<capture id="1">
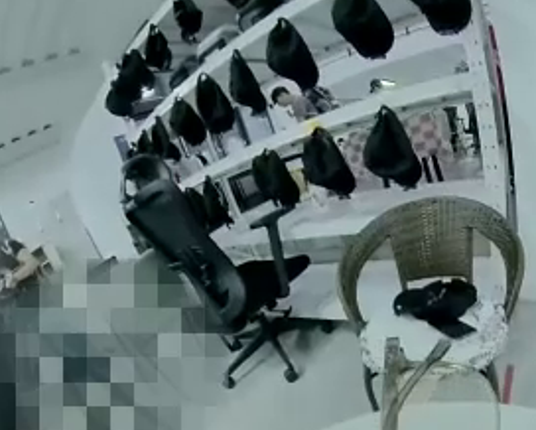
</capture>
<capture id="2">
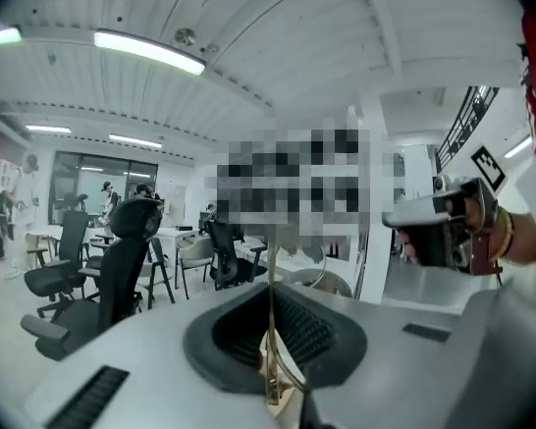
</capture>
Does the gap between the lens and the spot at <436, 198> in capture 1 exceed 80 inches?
no
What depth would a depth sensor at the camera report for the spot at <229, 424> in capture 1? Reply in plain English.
The spot at <229, 424> in capture 1 sits about 46.8 inches away.
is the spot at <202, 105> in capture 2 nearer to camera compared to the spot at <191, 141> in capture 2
yes
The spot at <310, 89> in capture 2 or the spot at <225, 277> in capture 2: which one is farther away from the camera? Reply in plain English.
The spot at <310, 89> in capture 2 is more distant.
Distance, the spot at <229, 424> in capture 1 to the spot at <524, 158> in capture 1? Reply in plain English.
70.3 inches
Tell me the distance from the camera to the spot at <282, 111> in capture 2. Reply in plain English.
Maybe 84.0 inches.
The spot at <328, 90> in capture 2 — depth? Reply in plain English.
That's 65.4 inches.
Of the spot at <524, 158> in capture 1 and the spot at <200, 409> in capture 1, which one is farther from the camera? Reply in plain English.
It would be the spot at <200, 409> in capture 1.
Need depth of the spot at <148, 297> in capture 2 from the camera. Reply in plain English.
Estimated at 38.4 inches.
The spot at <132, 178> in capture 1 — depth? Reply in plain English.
The spot at <132, 178> in capture 1 sits about 51.3 inches away.
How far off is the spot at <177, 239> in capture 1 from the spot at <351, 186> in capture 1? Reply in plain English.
Looks like 30.0 inches.
